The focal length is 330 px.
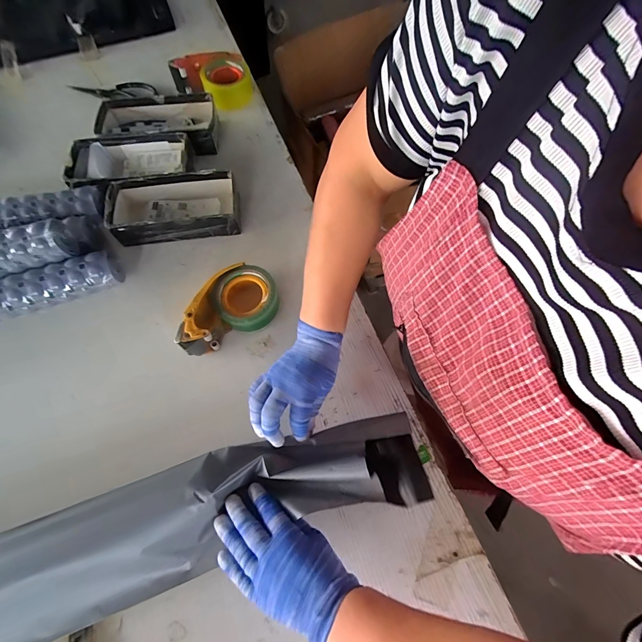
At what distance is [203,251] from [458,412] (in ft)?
1.677

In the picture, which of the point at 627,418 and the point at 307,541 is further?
the point at 307,541

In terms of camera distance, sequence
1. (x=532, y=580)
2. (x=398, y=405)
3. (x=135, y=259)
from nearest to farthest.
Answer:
1. (x=398, y=405)
2. (x=135, y=259)
3. (x=532, y=580)

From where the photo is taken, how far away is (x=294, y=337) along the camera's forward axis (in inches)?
20.71

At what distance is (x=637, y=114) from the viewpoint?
0.140 m

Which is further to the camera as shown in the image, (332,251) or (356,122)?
(332,251)

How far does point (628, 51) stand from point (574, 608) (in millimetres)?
1559

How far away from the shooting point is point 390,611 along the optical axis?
29.5 cm

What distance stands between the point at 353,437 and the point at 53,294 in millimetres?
514

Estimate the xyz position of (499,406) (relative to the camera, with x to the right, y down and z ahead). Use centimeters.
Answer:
(11.9, 5.7, 22.0)

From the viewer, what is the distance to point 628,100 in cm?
14.3

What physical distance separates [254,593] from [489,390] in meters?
0.325

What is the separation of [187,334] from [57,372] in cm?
24.0

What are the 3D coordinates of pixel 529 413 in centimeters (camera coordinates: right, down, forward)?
(12.6, 5.6, 20.1)

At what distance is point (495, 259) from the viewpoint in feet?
0.730

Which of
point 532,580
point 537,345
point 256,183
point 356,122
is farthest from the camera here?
point 532,580

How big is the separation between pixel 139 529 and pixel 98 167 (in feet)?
2.127

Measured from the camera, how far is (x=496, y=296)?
0.759 ft

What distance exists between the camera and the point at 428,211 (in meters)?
0.254

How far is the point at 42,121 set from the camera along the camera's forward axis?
87.8 centimetres

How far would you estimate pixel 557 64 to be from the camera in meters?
0.162

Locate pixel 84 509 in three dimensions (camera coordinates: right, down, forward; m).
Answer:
(-0.283, 0.226, 0.397)

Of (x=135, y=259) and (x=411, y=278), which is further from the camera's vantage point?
(x=135, y=259)
